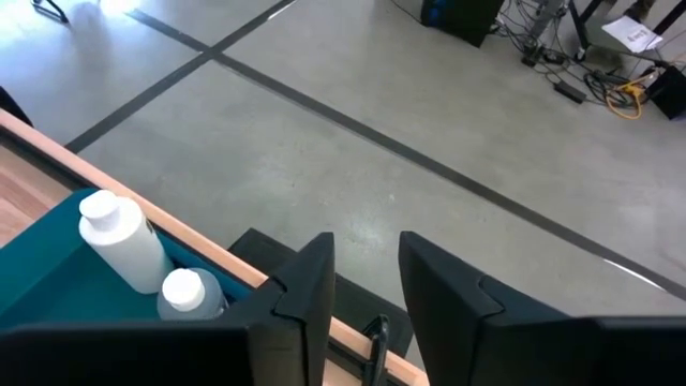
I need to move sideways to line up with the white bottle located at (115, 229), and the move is 20 cm to the left.
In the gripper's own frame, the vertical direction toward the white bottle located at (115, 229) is down.
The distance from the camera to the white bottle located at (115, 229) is 30 cm.
